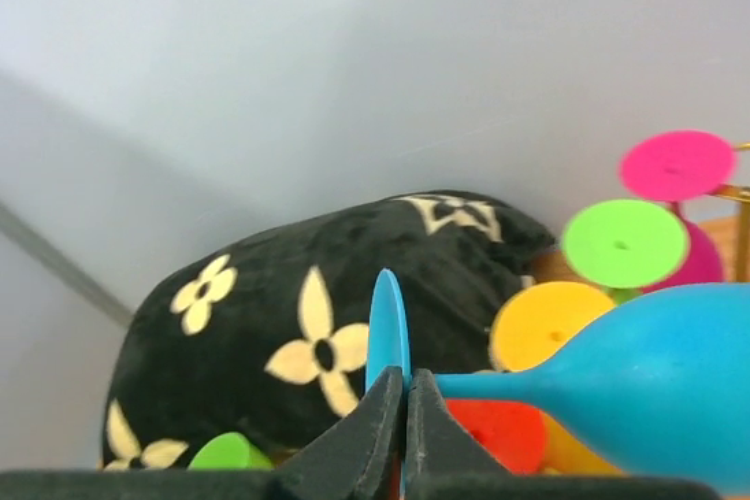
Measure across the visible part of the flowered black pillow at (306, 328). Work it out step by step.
True size ≈ 64.9 cm
Edge pixels: (106, 415), (542, 227)
Apparent size = √((542 - 106)² + (415 - 227)²) = 475 px
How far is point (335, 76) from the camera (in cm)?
67.9
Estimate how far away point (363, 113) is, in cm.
71.6
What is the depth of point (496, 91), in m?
0.676
